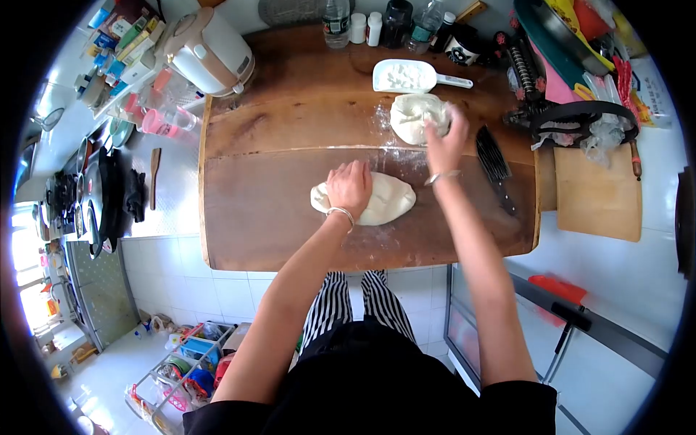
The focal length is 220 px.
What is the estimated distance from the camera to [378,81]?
1.510ft

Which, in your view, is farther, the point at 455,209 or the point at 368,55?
the point at 368,55

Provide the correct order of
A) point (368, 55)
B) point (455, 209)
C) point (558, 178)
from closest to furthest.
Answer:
point (455, 209) → point (368, 55) → point (558, 178)

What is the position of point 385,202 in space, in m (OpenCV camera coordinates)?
(0.063, -0.041, 0.447)

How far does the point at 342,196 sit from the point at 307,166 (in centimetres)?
12.3

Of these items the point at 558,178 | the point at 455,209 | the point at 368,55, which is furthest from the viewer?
the point at 558,178

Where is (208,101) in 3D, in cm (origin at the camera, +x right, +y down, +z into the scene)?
(-40.8, -33.8, 45.1)

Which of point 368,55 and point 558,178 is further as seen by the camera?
point 558,178

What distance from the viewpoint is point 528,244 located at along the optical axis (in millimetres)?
525

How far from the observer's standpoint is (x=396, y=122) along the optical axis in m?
0.435

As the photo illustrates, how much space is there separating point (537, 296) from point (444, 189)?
605mm

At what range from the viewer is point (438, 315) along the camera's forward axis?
1.357m

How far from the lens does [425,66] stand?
1.349ft

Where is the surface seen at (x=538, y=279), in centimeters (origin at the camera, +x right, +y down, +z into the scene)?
(69.1, 21.3, 60.2)

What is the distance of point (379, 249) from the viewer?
50.2cm

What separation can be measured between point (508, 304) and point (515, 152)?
1.563 ft

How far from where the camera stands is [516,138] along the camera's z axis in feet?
1.633

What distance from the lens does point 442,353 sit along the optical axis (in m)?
1.380

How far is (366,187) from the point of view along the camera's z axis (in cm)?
42.1

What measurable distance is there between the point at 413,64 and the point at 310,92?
259 mm

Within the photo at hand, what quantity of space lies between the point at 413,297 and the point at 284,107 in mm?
1301

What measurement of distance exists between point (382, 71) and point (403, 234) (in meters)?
0.400
